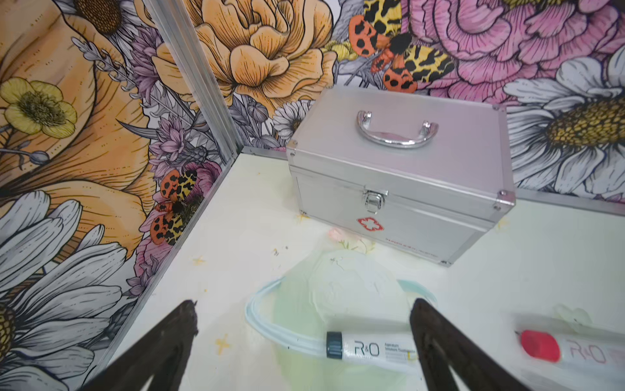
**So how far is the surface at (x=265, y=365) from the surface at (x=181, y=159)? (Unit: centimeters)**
That's roughly 37.8 centimeters.

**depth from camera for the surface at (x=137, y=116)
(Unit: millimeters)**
I'd say 356 millimeters.

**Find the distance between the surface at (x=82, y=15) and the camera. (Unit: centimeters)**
27.1 centimeters, roughly.

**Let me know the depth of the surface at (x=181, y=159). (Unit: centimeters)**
About 44.9 centimeters.

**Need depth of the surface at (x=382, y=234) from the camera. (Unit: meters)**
Depth: 0.344 meters.

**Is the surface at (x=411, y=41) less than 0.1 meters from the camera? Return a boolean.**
false

